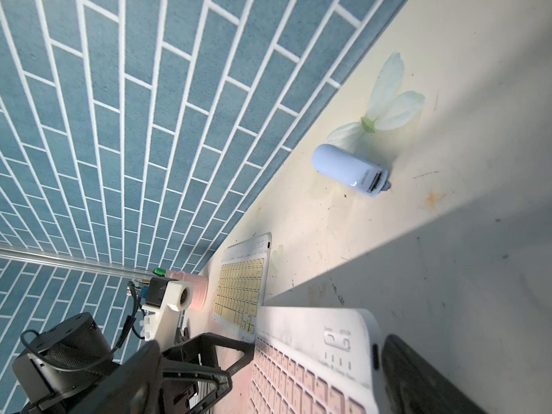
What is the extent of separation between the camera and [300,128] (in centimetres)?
37.9

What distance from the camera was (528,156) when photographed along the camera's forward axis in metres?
0.12

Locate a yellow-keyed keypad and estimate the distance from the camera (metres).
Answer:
(240,287), 0.413 metres

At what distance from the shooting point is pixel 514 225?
0.387 ft

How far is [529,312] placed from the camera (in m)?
0.10

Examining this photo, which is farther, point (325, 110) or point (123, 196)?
point (123, 196)

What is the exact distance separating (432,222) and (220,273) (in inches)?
19.40

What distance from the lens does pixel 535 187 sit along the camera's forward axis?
11.6cm

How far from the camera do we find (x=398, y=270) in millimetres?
162

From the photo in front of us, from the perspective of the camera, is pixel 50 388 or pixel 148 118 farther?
pixel 148 118

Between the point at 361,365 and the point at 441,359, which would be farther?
the point at 441,359

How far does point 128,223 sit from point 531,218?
728mm

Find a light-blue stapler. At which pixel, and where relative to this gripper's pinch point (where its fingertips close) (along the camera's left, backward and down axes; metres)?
(347, 169), offset (-0.061, -0.096, -0.081)

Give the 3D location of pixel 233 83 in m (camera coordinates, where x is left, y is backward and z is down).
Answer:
(0.060, -0.322, -0.158)

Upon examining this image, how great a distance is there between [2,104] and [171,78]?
28.0 centimetres

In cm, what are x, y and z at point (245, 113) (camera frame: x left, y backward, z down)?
(4.8, -35.9, -13.3)

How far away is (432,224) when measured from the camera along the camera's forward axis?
0.498ft

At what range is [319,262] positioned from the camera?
0.781ft
